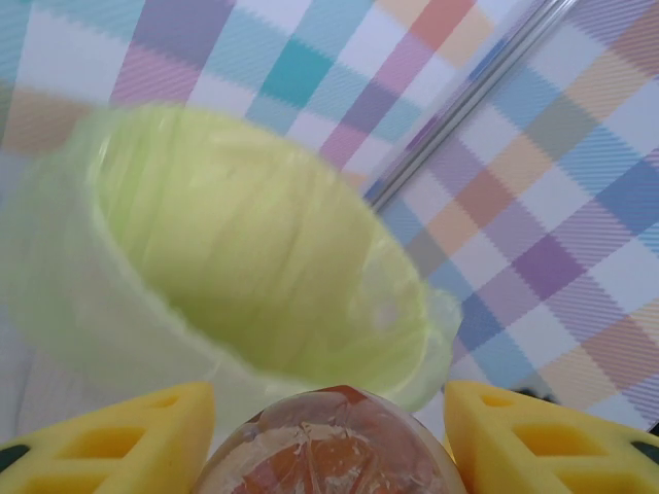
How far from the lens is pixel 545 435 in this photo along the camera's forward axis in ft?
0.232

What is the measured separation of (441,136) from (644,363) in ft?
1.731

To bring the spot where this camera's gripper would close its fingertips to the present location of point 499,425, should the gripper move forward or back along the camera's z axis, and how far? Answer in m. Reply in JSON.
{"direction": "back", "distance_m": 0.025}

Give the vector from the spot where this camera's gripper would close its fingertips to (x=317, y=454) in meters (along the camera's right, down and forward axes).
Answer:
(-0.002, -0.001, -0.025)

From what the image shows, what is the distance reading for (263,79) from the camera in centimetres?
55.2

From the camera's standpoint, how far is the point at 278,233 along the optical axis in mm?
429

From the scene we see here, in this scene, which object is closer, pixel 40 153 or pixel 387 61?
pixel 40 153

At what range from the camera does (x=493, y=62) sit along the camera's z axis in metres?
0.755

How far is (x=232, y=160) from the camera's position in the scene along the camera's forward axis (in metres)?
0.378

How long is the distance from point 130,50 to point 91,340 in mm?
386

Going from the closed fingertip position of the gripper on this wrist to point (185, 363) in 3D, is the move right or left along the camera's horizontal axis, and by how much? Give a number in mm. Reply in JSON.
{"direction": "left", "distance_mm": 59}

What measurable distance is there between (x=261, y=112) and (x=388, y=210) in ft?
1.449

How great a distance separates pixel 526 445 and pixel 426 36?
688 mm

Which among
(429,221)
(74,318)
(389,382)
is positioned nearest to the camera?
(74,318)

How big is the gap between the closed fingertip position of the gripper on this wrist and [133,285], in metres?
0.118

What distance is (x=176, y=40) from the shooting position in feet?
1.494

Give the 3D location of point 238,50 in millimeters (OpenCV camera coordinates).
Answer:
(-106, -247, 502)

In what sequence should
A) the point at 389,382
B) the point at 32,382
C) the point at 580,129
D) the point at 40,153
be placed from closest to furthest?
1. the point at 389,382
2. the point at 32,382
3. the point at 40,153
4. the point at 580,129

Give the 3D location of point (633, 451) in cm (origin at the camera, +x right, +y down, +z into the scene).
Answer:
(4.6, 3.0, 6.0)

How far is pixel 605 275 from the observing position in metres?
0.658

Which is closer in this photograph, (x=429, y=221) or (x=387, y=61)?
(x=387, y=61)

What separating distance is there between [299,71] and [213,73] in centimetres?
12.5

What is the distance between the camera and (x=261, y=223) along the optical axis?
427mm

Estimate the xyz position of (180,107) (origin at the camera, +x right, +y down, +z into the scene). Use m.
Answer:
(-0.110, -0.108, 0.310)

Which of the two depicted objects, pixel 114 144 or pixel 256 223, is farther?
pixel 256 223

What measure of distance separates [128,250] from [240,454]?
35.4cm

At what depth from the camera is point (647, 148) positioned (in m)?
0.624
